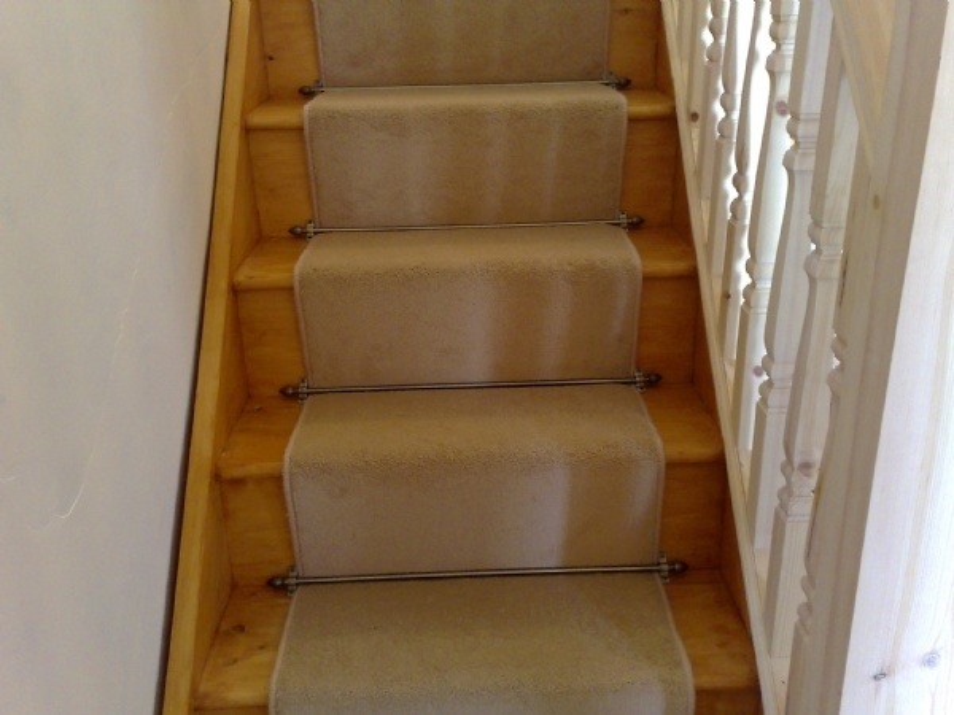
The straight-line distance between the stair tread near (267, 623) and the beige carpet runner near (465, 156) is 0.91 meters.
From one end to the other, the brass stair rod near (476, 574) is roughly 0.69 meters.
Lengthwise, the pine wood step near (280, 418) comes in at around 0.83 meters.
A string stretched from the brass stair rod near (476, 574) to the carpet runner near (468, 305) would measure 0.46 meters.
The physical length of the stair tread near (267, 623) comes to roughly 0.84 meters.
